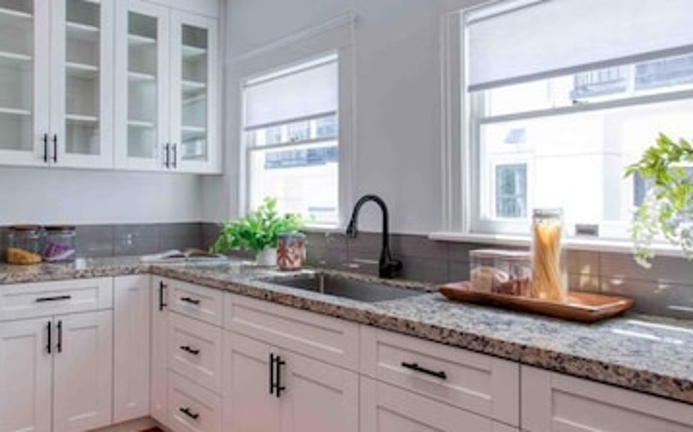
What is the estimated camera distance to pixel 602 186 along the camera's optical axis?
6.69 ft

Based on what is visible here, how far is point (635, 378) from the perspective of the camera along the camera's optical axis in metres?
1.22

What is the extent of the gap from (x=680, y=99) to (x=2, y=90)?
10.4 ft

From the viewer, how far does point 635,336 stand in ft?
5.01

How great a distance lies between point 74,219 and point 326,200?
160 cm

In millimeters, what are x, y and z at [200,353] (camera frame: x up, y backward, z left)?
(-634, -2709, 678)

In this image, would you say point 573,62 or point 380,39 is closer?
point 573,62

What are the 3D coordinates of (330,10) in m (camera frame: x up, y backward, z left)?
(1.07, -3.00, 0.09)

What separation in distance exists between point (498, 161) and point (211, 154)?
207 centimetres

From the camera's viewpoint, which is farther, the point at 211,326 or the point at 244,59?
the point at 244,59

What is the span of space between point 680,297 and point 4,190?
3333mm

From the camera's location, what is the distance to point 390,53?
2.67 meters

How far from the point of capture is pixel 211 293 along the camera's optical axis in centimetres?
261

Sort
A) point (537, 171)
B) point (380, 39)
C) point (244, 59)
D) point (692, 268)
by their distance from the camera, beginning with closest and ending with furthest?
point (692, 268) → point (537, 171) → point (380, 39) → point (244, 59)

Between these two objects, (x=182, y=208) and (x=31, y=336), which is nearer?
(x=31, y=336)

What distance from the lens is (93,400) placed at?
2962mm

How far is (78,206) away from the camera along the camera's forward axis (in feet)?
11.7

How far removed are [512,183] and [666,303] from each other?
725mm

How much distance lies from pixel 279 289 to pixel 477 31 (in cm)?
130

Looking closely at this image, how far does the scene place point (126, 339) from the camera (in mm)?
3060

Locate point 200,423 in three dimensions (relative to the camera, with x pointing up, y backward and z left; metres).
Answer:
(-0.96, -2.72, 0.68)

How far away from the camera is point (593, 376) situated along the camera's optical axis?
1282 mm

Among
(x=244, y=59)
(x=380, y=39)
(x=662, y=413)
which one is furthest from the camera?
(x=244, y=59)
